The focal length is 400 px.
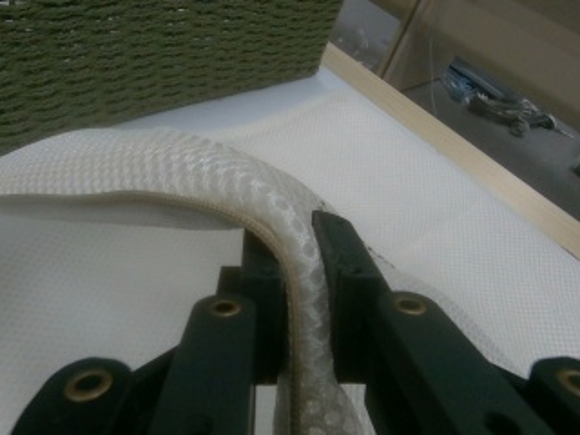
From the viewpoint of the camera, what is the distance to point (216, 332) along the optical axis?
6.3cm

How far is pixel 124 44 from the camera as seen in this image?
0.277m

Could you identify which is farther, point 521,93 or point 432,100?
point 432,100

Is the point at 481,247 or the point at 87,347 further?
the point at 481,247

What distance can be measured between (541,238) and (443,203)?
0.299 feet

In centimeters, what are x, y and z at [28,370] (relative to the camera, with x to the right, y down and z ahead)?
(-12.9, 7.5, 18.3)

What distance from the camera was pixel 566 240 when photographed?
1.372 feet

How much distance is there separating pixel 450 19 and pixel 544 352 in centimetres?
171.3

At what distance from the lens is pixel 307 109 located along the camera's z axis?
40.2 cm

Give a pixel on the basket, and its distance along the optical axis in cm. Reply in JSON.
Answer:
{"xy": [100, 62], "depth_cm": 27.4}

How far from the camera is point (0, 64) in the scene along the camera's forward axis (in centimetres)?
22.9

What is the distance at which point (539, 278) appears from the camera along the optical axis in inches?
13.06

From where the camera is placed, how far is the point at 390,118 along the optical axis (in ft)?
1.404

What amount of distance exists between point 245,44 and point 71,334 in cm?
28.3

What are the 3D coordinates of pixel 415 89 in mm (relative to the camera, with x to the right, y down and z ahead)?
(676, -692, 2188)

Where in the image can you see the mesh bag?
(238, 171)

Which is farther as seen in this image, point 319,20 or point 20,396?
point 319,20

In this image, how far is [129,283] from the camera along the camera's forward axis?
225 mm

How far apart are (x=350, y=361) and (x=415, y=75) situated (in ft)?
7.304
